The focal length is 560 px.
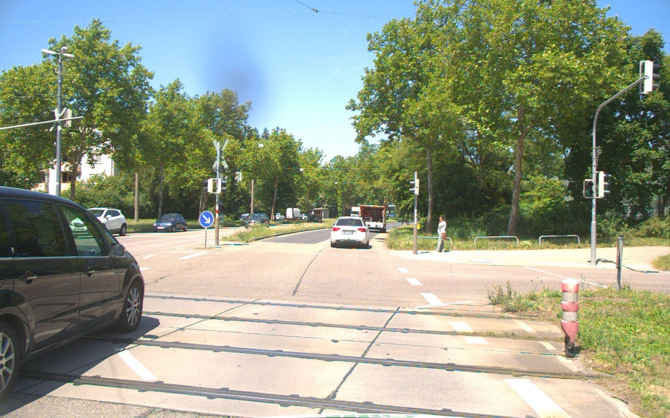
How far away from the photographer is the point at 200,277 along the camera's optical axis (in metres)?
12.8

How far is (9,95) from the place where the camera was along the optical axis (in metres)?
35.6

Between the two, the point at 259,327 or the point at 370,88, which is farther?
the point at 370,88

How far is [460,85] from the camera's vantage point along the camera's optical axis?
3012cm

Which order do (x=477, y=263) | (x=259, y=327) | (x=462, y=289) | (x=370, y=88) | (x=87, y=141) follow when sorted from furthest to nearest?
(x=87, y=141) > (x=370, y=88) > (x=477, y=263) > (x=462, y=289) > (x=259, y=327)

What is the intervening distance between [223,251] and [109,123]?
29824 millimetres

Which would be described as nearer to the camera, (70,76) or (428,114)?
(428,114)

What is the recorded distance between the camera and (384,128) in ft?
122

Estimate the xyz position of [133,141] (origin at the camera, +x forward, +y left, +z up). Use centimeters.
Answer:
(4163, 1528, 453)

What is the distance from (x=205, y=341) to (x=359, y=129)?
2885 cm

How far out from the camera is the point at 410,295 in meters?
10.9

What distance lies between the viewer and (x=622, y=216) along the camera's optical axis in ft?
111

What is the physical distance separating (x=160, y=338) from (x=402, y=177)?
42.4 m

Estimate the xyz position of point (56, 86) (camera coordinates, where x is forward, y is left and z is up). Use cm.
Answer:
(3807, 1919, 769)

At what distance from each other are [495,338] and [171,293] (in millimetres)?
6095

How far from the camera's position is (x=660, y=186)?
104 ft

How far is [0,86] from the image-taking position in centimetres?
3639

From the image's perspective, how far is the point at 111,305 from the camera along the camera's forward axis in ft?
21.1

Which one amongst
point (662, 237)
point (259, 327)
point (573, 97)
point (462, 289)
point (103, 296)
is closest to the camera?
point (103, 296)

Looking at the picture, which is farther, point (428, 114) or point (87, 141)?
point (87, 141)

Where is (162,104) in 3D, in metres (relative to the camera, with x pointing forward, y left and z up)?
(50.14, 15.83, 8.59)

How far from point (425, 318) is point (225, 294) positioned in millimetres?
4013

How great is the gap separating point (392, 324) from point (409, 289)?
387cm
